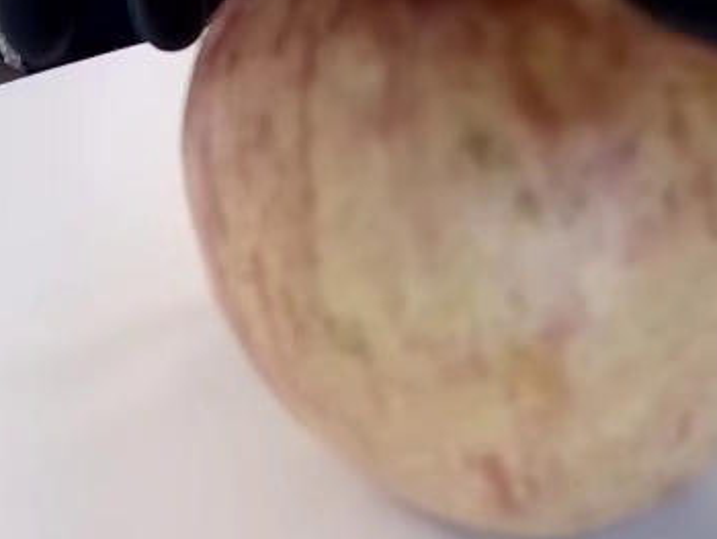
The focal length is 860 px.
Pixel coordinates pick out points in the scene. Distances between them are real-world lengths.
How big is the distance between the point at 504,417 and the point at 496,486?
0.01m

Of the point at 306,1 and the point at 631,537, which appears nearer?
the point at 306,1

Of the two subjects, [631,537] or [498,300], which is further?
[631,537]

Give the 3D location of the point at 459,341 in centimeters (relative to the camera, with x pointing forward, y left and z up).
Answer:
(6.8, -0.8, -0.6)

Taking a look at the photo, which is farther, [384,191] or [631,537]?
[631,537]

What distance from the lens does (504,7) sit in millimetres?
62

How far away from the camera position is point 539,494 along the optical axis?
0.08m

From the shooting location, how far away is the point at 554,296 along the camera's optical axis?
0.06 m

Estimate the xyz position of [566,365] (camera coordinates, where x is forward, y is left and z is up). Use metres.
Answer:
(0.065, -0.016, -0.007)

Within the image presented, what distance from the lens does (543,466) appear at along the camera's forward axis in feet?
0.25

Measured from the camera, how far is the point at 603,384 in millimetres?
66

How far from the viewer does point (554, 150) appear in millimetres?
61

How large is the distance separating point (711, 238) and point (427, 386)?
0.03 m

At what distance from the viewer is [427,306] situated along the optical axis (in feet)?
0.22

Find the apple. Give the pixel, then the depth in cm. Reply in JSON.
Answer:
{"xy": [517, 224], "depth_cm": 6.2}

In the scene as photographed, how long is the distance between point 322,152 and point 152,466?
0.247 feet

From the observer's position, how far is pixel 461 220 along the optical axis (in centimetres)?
6.3
